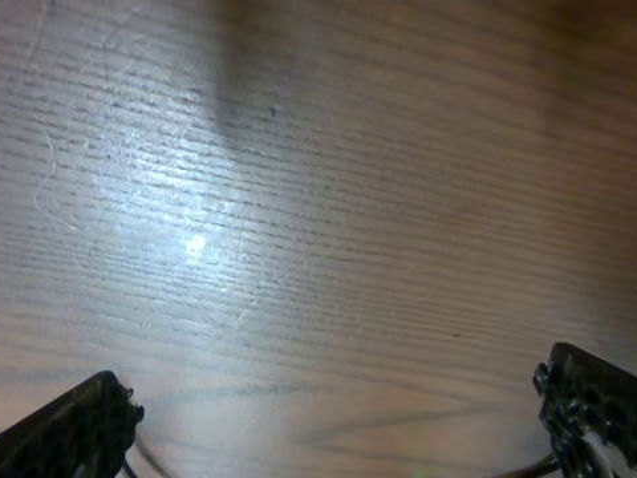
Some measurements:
Looking at this photo, what's the depth of the spot at pixel (x=433, y=373) (mm)? Format: JSON
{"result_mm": 214}
Tell me which of the spot at pixel (x=563, y=203) and the spot at pixel (x=37, y=69) sits nearer to the lens. Format: JSON
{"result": "spot at pixel (x=37, y=69)"}
From where this photo was taken, how far away is the spot at pixel (x=61, y=418) (mm)? Format: JSON
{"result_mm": 74}
